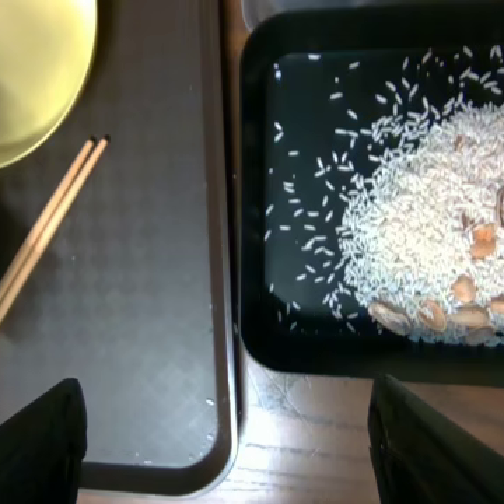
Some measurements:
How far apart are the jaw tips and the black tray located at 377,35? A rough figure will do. 23 cm
